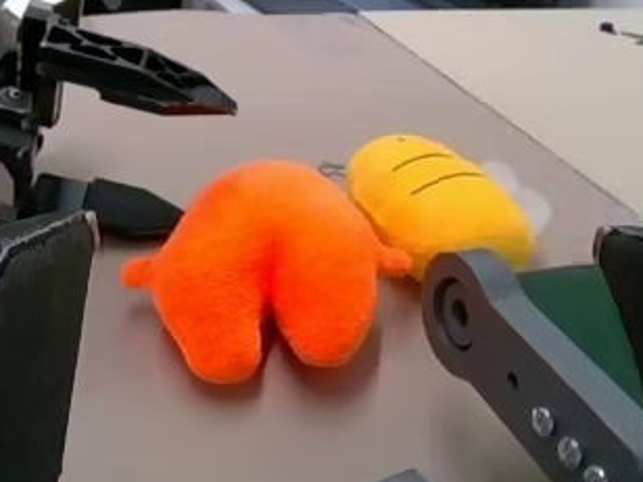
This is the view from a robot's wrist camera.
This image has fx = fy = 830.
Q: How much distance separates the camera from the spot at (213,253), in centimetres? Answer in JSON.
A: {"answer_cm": 30.6}
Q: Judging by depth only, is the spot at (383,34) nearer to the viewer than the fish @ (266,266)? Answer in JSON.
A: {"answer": false}
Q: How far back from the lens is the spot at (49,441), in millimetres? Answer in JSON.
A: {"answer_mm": 82}
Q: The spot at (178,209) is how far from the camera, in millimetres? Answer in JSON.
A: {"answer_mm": 373}
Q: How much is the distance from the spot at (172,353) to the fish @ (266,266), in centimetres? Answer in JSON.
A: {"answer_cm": 4.7}
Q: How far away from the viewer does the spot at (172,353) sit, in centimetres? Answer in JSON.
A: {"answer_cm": 30.6}
